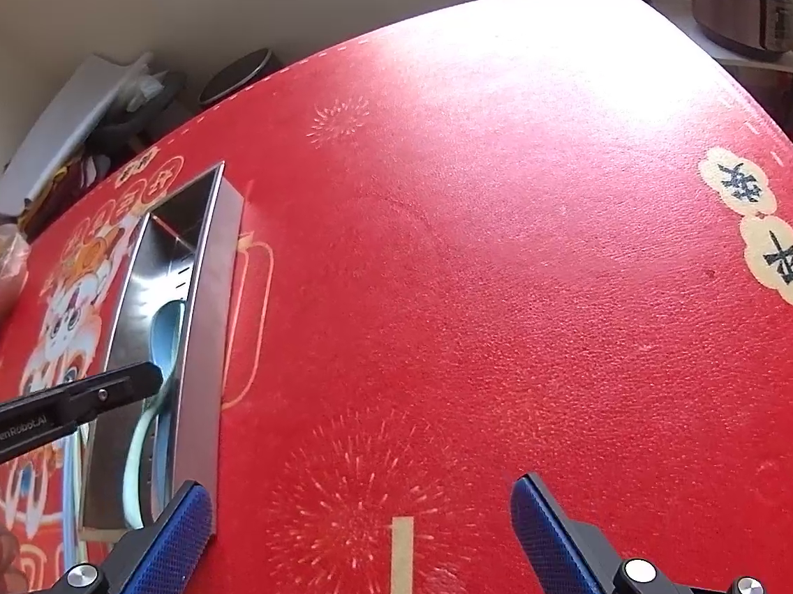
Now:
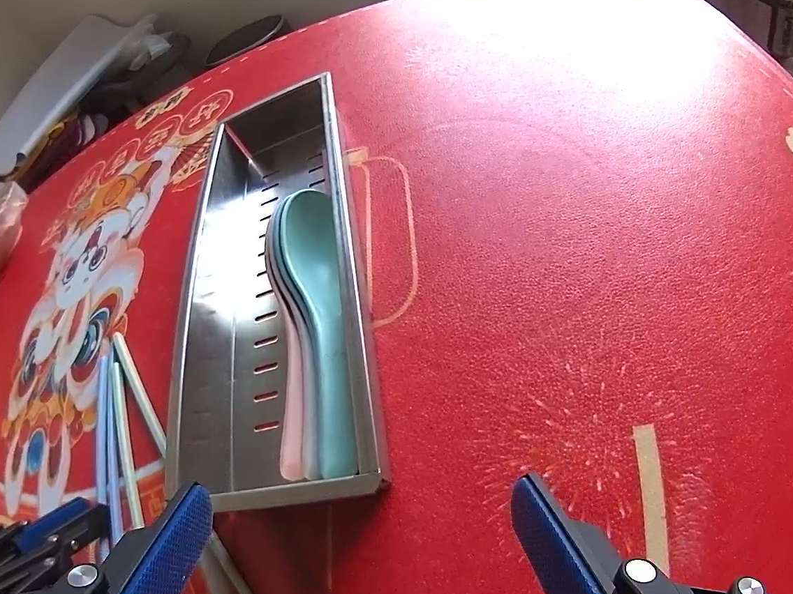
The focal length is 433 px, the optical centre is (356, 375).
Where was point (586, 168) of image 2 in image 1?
[422, 244]
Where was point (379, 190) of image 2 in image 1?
[250, 277]
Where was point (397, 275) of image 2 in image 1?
[244, 362]
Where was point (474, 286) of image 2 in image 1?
[293, 377]
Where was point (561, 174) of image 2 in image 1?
[396, 254]
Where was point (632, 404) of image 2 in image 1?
[396, 495]
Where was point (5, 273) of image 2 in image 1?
[13, 316]
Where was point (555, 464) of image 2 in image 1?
[322, 539]
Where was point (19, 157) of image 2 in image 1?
[26, 202]
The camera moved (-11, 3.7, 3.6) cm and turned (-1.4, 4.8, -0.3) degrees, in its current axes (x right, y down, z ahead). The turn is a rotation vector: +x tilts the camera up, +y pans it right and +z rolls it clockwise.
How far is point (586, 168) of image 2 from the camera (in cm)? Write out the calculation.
In image 1: (422, 244)
Lens distortion: too large to triangulate
Depth by eye ≈ 19.6 cm
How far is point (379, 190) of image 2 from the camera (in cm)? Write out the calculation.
In image 1: (250, 277)
Lens distortion: too large to triangulate
Depth by eye ≈ 24.2 cm
